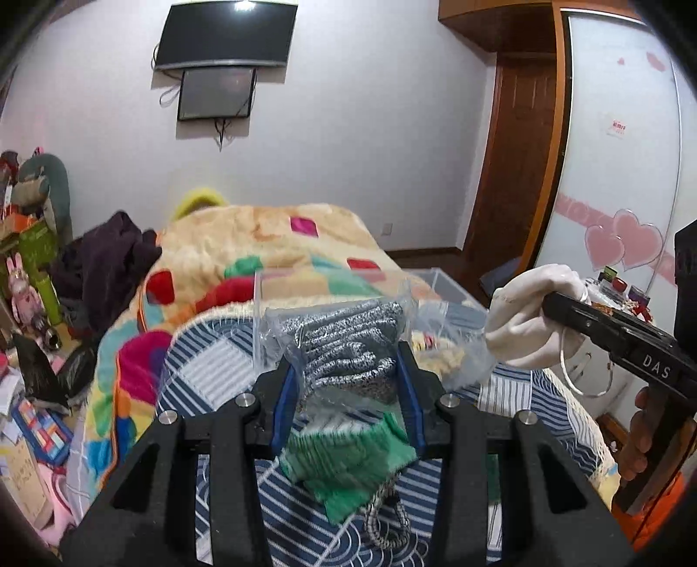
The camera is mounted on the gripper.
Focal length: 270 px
striped blue bedspread (x, y)	(208, 374)
nearest pick (pixel (390, 64), pixel (152, 302))	pixel (152, 302)
can see the colourful fleece blanket	Y
